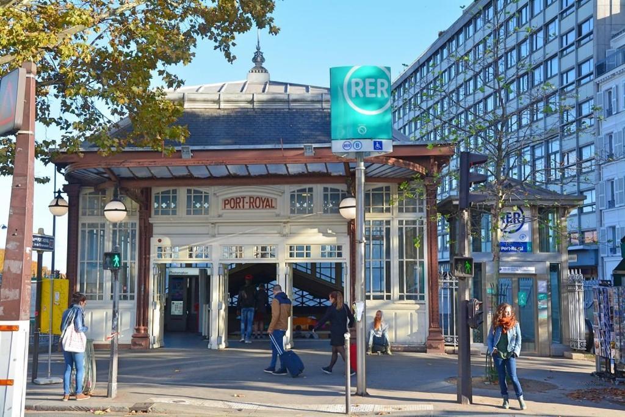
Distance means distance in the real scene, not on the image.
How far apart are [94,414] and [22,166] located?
198 inches

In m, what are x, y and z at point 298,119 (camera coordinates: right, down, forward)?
(-0.34, -2.22, 19.05)

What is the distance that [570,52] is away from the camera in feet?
179

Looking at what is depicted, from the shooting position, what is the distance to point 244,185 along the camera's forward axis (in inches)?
721

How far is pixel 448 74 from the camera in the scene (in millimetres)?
70188

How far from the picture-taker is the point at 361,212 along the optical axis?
40.6 feet

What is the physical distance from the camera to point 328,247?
18250mm

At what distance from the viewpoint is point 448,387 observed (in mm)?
13219

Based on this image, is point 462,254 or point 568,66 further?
point 568,66

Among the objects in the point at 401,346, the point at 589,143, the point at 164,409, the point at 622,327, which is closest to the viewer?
the point at 164,409

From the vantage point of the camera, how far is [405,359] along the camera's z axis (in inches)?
657

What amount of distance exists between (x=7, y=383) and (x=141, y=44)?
883cm

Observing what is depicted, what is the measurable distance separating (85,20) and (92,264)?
794cm

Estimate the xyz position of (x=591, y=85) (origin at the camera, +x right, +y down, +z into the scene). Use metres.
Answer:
(18.70, -8.27, 51.41)

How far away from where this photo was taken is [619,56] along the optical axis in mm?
48500

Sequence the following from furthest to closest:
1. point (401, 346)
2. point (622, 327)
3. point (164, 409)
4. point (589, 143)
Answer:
1. point (589, 143)
2. point (401, 346)
3. point (622, 327)
4. point (164, 409)

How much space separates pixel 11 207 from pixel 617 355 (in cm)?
1104

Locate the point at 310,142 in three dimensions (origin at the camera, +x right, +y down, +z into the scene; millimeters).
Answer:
(-50, -1558, 18109)

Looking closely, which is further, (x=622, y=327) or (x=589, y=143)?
(x=589, y=143)

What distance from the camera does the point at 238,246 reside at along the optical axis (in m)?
18.4

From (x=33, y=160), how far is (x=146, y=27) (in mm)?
7802

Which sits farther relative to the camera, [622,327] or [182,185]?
[182,185]

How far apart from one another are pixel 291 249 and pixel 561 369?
6.60 meters
